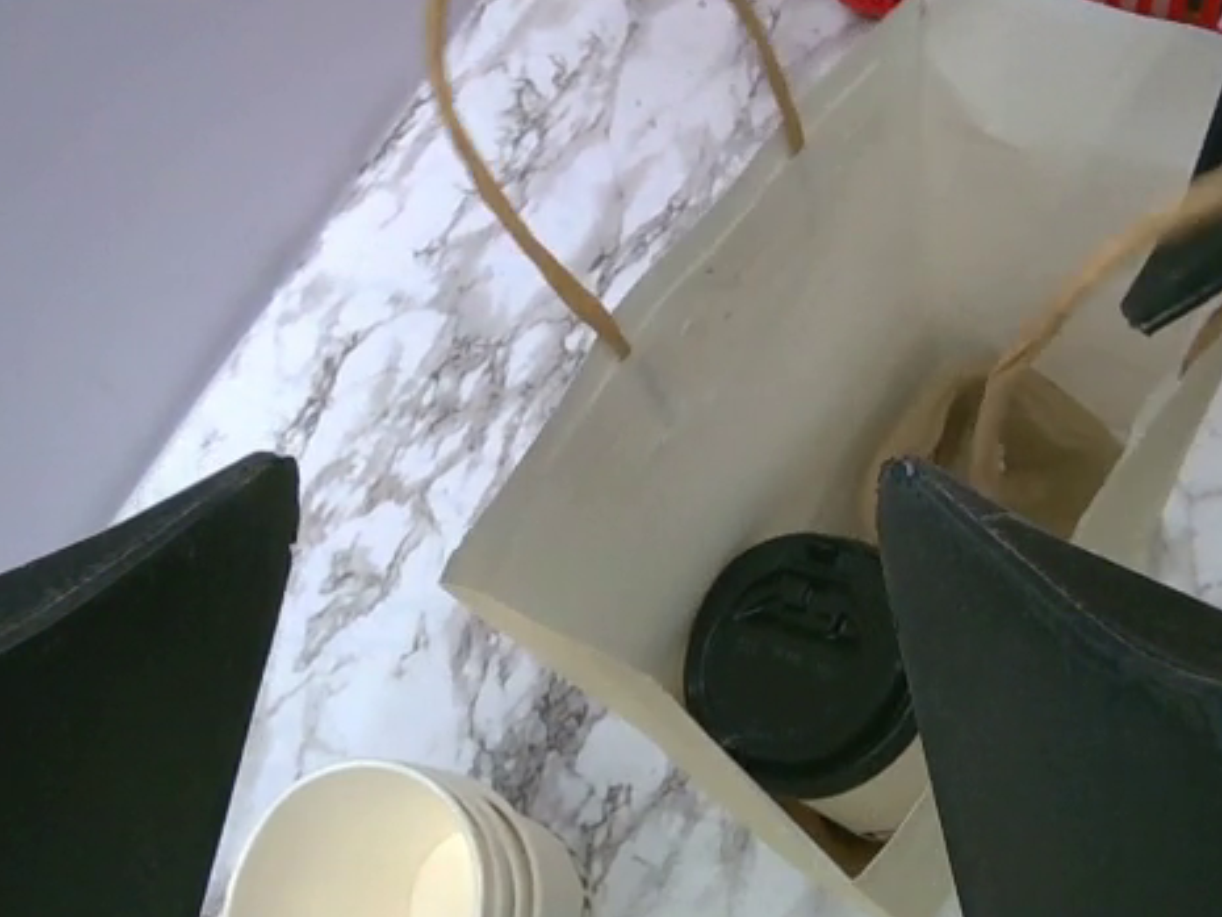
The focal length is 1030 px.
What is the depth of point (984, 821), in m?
0.107
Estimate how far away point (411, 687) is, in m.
0.516
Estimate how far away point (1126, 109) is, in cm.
28.2
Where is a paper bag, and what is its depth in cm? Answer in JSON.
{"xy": [1015, 116], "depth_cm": 30.9}
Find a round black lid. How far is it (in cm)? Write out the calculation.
Location: (792, 660)
Edge pixels: (763, 543), (819, 797)
Apparent size = √((819 − 763)² + (797 − 543)²) = 260 px
Real size ≈ 8.6 cm
Distance = focal length × real size / apparent size = 1030 × 8.6 / 260 = 34.1 cm
